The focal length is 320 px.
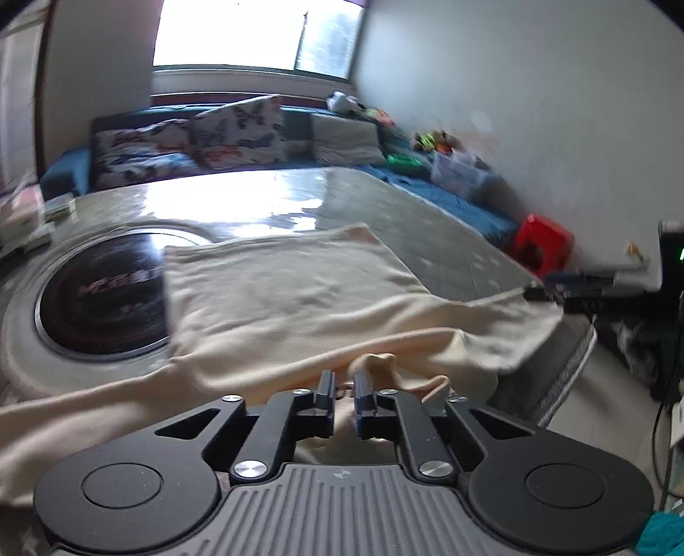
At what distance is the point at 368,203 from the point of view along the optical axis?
583 mm

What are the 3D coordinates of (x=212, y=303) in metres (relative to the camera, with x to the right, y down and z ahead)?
(-0.121, 0.002, 0.279)

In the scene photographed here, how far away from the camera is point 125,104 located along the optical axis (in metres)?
1.321

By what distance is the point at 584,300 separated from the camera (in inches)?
8.65

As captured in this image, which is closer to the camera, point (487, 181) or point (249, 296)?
point (249, 296)

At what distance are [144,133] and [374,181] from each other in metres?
1.531

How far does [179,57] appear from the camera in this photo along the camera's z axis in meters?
1.760

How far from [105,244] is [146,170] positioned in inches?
52.85

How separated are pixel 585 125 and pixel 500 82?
2.274 ft

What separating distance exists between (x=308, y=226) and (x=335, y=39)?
10.424ft

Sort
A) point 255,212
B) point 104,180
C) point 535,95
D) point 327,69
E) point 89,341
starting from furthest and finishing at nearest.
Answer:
point 327,69
point 535,95
point 104,180
point 255,212
point 89,341

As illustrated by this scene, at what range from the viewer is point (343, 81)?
2.699 m

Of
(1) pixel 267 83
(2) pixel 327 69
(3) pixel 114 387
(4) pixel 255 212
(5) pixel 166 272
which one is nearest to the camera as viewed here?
(3) pixel 114 387

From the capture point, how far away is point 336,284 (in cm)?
34.0

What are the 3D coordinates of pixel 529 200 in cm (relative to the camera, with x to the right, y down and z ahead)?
(125.5, -68.0, 175.4)

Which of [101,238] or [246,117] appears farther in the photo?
[246,117]

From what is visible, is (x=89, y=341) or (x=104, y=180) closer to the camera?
(x=89, y=341)

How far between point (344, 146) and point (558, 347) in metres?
2.210

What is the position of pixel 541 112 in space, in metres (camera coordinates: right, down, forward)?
(1.308, -1.242, 1.467)

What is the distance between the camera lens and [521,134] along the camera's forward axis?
1.646 meters

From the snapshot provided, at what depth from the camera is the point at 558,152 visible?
1.479 metres

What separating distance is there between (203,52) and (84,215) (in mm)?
2588

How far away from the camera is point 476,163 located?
1.847 m
